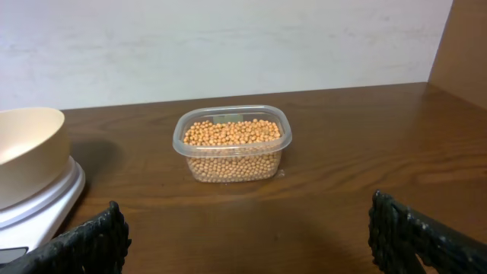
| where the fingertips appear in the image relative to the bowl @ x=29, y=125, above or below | below |
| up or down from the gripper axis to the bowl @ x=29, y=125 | down |
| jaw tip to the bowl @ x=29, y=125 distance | 0.402 m |
